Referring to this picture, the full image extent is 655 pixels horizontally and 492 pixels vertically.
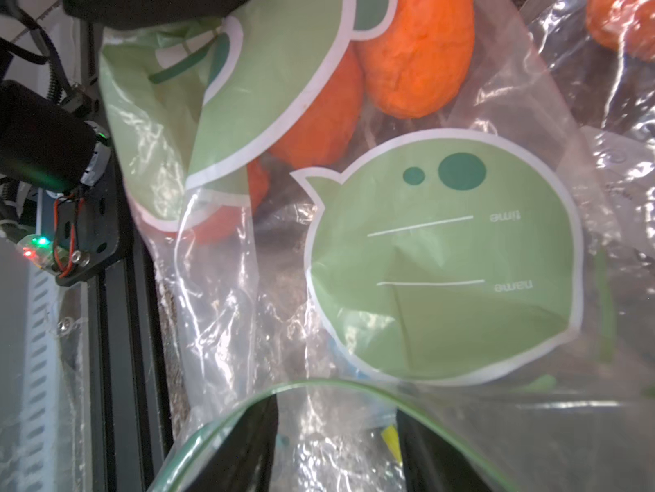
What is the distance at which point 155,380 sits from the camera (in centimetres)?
18.5

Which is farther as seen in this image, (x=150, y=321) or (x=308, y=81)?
(x=150, y=321)

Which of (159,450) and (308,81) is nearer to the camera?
(308,81)

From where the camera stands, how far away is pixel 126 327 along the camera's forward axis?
0.204 metres

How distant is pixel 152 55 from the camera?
116 millimetres

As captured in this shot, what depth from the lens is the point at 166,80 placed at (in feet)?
0.390

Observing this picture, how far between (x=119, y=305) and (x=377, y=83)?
228mm

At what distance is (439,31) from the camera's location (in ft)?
0.378

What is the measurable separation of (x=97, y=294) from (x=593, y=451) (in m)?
0.308

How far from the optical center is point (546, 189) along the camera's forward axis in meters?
0.091

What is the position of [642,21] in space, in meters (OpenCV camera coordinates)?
(0.128, -0.085, 0.106)

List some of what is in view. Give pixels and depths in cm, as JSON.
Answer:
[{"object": "round green label", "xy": [442, 256], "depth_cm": 9.4}, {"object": "oranges", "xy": [412, 55], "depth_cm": 11.7}]

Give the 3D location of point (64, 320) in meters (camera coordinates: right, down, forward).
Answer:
(-0.206, 0.054, 0.224)

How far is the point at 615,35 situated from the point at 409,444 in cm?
17.6

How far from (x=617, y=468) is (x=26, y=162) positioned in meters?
0.373

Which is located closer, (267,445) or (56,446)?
(267,445)

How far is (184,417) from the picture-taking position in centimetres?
17.2

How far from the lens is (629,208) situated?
11.5 cm
